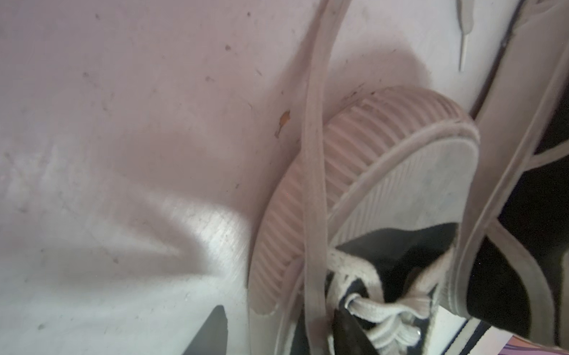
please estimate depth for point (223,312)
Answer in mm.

The camera is 88 mm from point (223,312).

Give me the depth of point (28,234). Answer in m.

0.069 m, roughly.

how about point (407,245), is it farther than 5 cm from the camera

Yes.

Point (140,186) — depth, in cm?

Maybe 7.9 cm.

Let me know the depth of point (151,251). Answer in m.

The camera is 0.088 m from point (151,251).

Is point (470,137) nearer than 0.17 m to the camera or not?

Yes.

